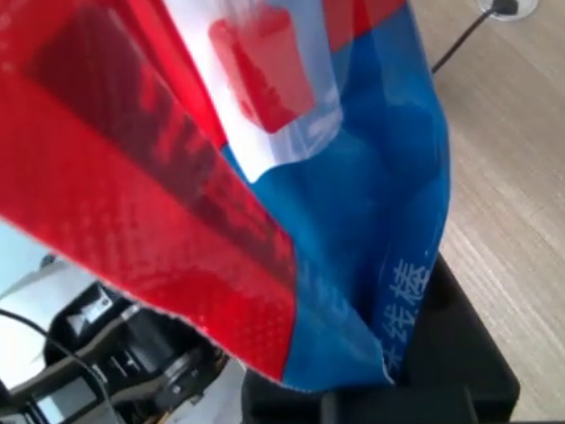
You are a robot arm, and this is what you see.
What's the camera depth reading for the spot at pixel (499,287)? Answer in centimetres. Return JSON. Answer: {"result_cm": 33.4}
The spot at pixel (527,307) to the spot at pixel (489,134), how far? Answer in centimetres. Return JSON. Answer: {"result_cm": 14.8}
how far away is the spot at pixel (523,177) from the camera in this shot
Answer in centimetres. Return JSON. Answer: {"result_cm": 35.4}
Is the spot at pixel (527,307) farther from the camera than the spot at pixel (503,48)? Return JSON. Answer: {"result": false}
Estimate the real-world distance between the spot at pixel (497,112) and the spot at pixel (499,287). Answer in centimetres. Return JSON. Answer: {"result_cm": 15.2}
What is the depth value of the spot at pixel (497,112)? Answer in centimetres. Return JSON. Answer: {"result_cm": 37.0}
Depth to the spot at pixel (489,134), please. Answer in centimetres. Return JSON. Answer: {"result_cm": 36.7}
